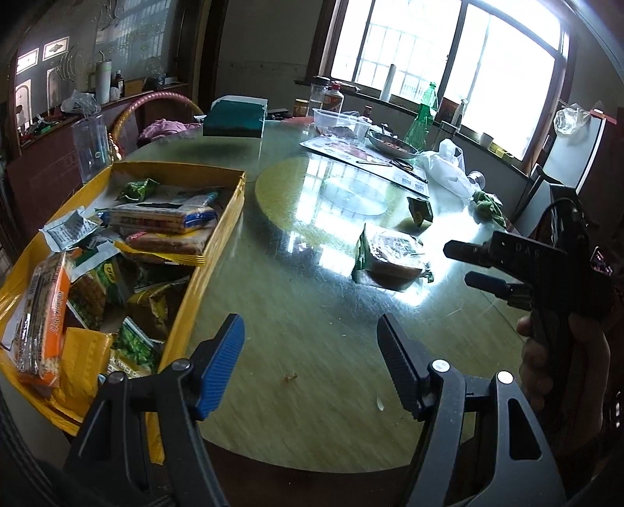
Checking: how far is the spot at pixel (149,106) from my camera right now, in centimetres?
95.2 cm
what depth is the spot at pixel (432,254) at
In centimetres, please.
35.3 cm
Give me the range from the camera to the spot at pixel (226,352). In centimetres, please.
8.8 cm
